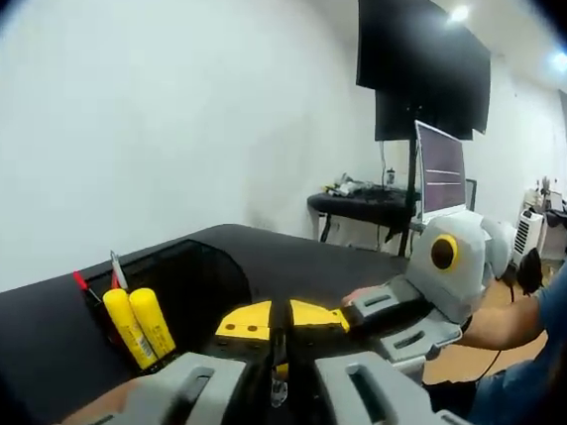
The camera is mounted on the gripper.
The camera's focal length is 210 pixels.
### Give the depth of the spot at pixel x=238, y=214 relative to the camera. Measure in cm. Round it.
about 86 cm

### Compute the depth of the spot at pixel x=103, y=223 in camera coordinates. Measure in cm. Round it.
about 41 cm

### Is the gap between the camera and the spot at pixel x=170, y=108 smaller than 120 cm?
yep

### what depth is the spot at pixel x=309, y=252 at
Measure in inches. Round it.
about 21 in

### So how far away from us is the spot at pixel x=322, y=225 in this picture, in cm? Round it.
about 145 cm

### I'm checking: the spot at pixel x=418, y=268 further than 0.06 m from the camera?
yep

